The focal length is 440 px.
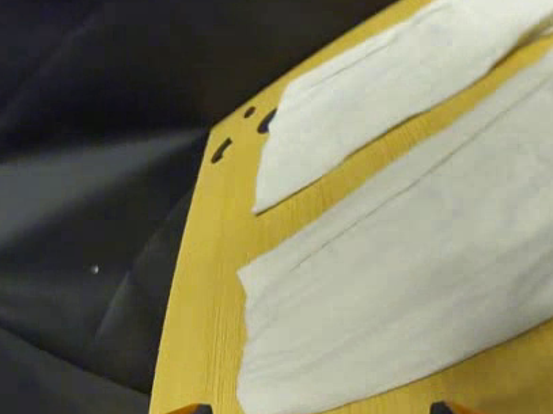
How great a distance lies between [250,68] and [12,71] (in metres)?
0.34

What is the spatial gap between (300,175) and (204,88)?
0.953ft

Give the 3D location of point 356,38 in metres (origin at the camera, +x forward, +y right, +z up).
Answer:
(0.528, 0.101, 0.254)

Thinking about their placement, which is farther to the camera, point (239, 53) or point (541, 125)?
point (239, 53)

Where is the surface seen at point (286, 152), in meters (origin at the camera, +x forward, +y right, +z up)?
(0.440, 0.009, 0.063)

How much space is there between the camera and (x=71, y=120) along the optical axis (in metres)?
0.57

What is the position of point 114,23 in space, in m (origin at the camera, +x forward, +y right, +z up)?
(0.471, -0.206, 0.257)

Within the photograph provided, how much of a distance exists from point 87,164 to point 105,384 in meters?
0.38

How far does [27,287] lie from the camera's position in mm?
568

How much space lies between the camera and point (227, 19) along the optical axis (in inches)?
19.90

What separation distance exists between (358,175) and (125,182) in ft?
1.43

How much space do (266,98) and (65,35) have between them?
294 millimetres

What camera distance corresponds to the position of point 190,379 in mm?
299

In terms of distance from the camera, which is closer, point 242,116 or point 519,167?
point 519,167

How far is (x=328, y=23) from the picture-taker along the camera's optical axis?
0.54 m

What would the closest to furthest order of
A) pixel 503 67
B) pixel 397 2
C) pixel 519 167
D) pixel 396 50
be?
1. pixel 519 167
2. pixel 503 67
3. pixel 396 50
4. pixel 397 2

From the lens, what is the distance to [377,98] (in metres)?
0.39

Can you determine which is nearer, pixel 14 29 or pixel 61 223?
pixel 14 29

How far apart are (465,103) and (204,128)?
17.52 inches

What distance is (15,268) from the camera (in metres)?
0.56

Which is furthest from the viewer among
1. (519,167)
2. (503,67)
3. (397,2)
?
(397,2)

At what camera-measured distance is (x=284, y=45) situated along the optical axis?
55.7 cm

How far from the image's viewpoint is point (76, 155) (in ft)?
2.00
